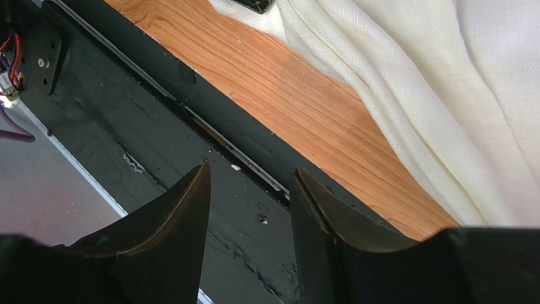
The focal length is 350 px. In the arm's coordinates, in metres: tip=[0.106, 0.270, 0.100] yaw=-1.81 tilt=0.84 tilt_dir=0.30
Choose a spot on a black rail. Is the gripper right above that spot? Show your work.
Black rail: at (151, 129)
Where the gripper would land: (319, 139)
Offset right in the image ≈ -0.146 m
Offset up in the image ≈ -0.005 m (as if seen from straight overhead; perspective puts the point's pixel above the landing spot)
Image right, in the arm's axes = (cos(yaw), sin(yaw)) = (cos(-1.81), sin(-1.81)) = (-0.237, -0.972)
Image up, in the arm's axes = (-sin(yaw), cos(yaw)) = (0.972, -0.237)
Move = offset right × image right + offset up × image up = -0.146 × (-0.237, -0.972) + (-0.005) × (0.972, -0.237) = (0.030, 0.143) m
Goal = tip + move = (0.106, 0.270) + (0.030, 0.143) = (0.136, 0.413) m
Length of the move = √(0.030² + 0.143²) = 0.146 m
Lined up (within 0.02 m)? 0.146 ≥ 0.02, so no
